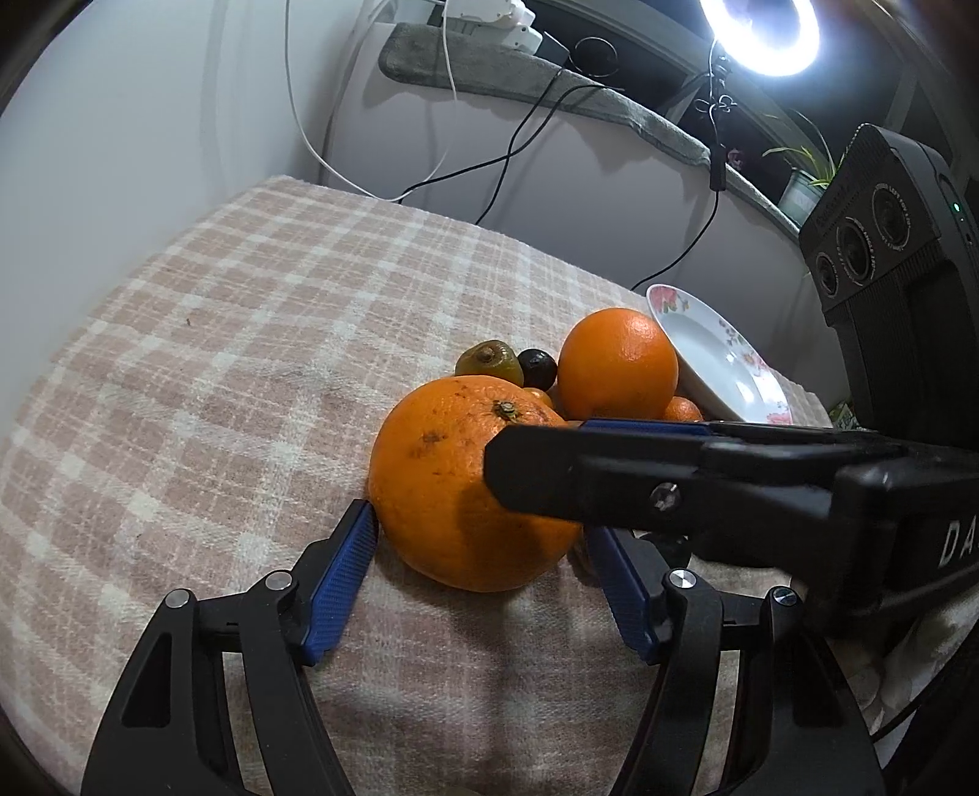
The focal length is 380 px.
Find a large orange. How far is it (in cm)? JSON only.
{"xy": [440, 515], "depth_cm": 9.4}
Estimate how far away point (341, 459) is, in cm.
13.6
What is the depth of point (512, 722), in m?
0.09
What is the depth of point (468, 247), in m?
0.29
